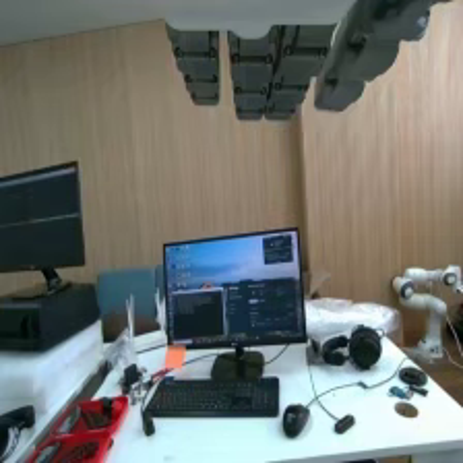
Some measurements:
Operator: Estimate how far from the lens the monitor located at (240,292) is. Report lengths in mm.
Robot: Close to 1084 mm.
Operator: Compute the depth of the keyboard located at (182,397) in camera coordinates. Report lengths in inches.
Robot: 37.8 in.
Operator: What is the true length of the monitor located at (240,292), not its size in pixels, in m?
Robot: Probably 0.531 m.
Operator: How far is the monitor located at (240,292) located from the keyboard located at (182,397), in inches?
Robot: Just about 13.5 in.
